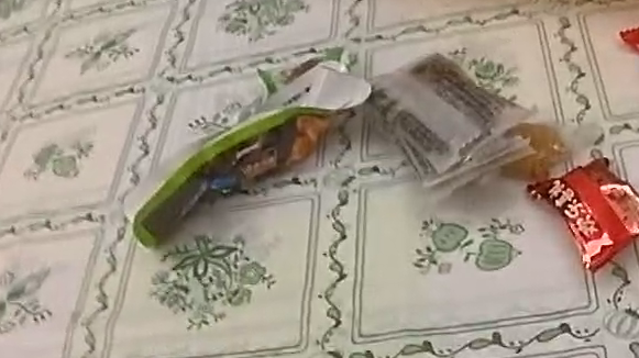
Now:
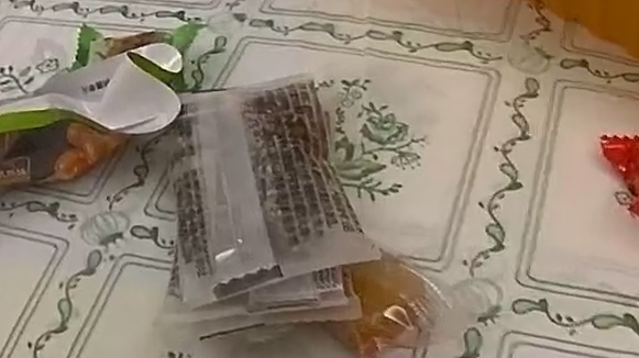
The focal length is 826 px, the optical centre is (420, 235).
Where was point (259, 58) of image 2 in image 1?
[385, 58]
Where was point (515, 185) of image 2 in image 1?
[581, 74]
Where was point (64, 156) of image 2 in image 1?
[296, 142]
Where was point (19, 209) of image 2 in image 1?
[269, 189]
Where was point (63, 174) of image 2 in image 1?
[296, 155]
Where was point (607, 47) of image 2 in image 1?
out of view
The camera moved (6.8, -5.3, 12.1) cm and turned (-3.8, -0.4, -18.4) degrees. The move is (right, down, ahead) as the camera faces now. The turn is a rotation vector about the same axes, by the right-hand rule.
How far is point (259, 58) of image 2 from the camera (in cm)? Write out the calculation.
In image 1: (385, 58)
Lens distortion: small
With the camera's turn undone = (385, 58) rotated by (3.8, 0.4, 18.4) degrees = (458, 0)
Disparity in x = 458 - 259 = 199 px
Pixels from centre = 458 - 420 = 38 px
Depth = (focal length × move right - pixels from centre × move ahead) / disparity = (826 × 6.8 - 38 × 12.1) / 199 = (5616.8 - 459.8) / 199 = 5157 / 199 = 25.9 cm
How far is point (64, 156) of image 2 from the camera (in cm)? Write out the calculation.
In image 1: (296, 142)
Lens distortion: too large to triangulate
Estimated depth ≈ 21.2 cm
